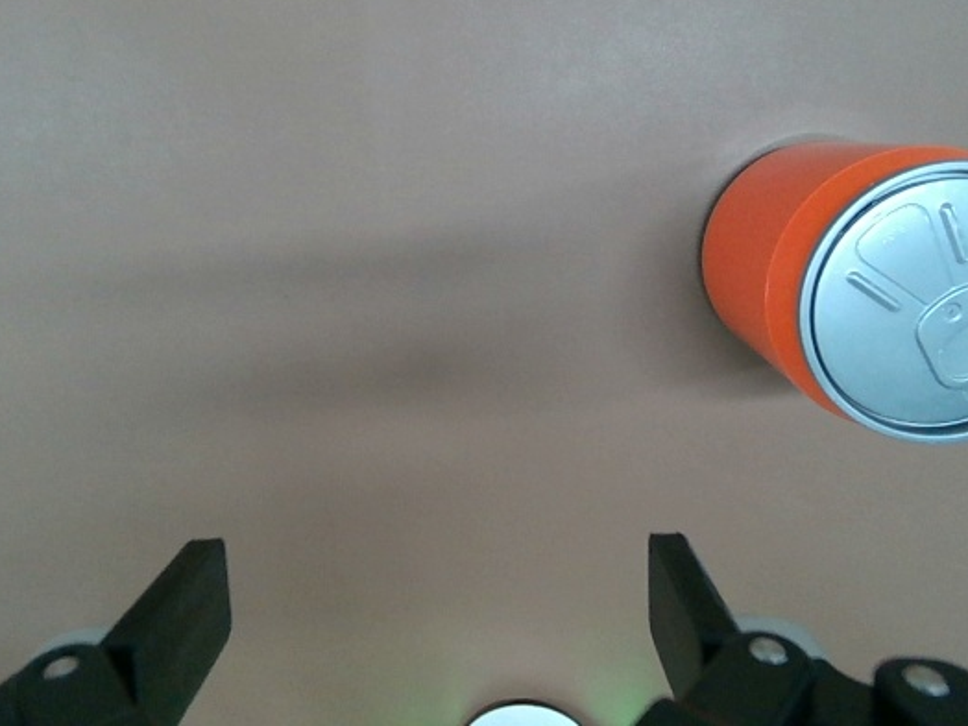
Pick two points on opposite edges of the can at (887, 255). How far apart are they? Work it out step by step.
Actual span ≈ 17.3 cm
Opposite edges: (887, 145), (887, 433)
Apparent span = 433 - 145 = 288 px
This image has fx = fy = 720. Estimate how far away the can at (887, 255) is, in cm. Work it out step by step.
Depth = focal length * actual span / apparent span = 720 * 17.3 / 288 = 43.2 cm
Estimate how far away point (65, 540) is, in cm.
70.7
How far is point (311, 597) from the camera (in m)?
0.704
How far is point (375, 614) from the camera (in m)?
0.704
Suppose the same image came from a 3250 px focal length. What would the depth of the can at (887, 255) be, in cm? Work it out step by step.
Depth = focal length * actual span / apparent span = 3250 * 17.3 / 288 = 195.2 cm
